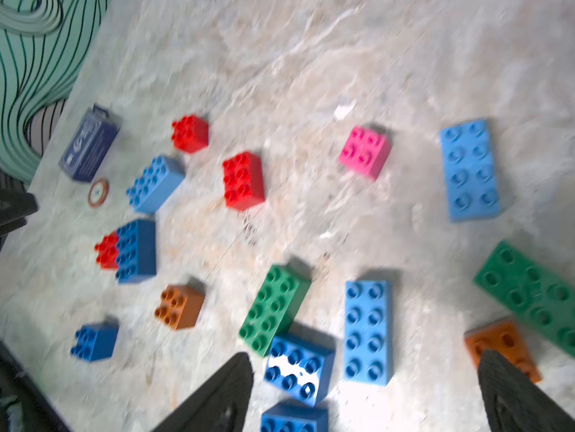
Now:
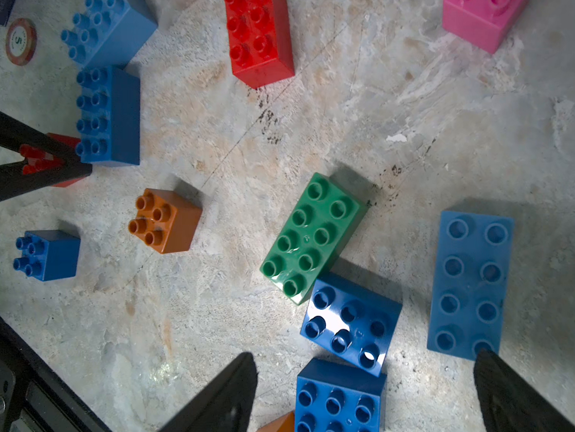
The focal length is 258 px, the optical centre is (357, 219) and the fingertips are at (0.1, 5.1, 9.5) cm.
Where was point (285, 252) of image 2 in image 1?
[254, 320]
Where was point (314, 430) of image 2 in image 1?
out of view
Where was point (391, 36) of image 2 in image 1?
[319, 175]
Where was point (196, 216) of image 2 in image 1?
[200, 301]
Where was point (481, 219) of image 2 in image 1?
[365, 283]
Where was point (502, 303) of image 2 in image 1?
[387, 340]
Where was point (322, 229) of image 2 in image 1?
[275, 300]
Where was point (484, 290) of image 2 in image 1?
[372, 331]
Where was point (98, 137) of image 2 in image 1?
[130, 262]
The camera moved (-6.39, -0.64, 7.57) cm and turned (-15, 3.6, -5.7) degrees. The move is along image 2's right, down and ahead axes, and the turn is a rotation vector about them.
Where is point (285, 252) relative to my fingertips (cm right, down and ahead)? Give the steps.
Same point in image 1: (254, 320)
Lens distortion: small
With the camera's turn undone = (254, 320) rotated by (15, -3.6, 5.7) degrees = (235, 239)
Shift in x = 235 − 285 = -50 px
Pixels from centre = 235 − 357 = -122 px
Depth = (focal length × move right − pixels from centre × move ahead) / shift = (258 × (-6.39) − (-122) × 7.57) / (-50) = (-1648.62 − (-923.54)) / (-50) = -725.08 / (-50) = 14.5 cm
Right of the camera ≈ -4.0 cm
Down from the camera ≈ 1.7 cm
Offset = (right, down, depth) − fingertips = (-4.0, 1.7, 14.5) − (0.1, 5.1, 9.5) = (-4.1, -3.4, 5.0) cm
Between the fingers? no
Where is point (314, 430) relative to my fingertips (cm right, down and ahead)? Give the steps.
Same point in image 1: out of view, so can't triangulate
Estimated depth ≈ 14.2 cm
Right of the camera ≈ -2.4 cm
Down from the camera ≈ 10.8 cm
Offset = (right, down, depth) − fingertips = (-2.4, 10.8, 14.2) − (0.1, 5.1, 9.5) = (-2.5, 5.7, 4.7) cm
Between the fingers? no
